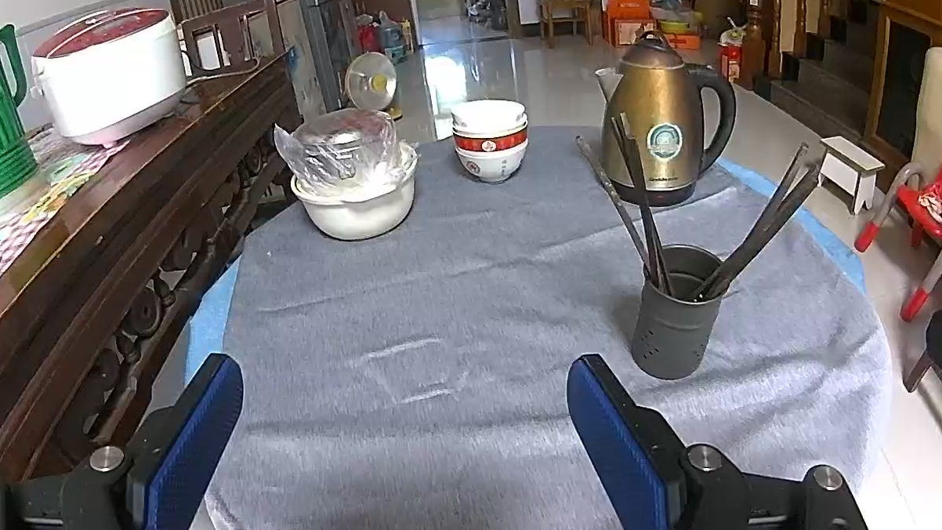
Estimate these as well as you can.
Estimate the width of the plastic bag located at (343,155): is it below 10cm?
Nope
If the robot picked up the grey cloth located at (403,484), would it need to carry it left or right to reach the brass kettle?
Right
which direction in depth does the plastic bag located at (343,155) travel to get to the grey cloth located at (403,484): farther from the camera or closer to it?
Closer
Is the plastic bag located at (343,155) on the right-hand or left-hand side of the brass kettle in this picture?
Left
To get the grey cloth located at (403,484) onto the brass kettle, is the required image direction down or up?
Up
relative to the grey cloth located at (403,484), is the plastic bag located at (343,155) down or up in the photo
Up
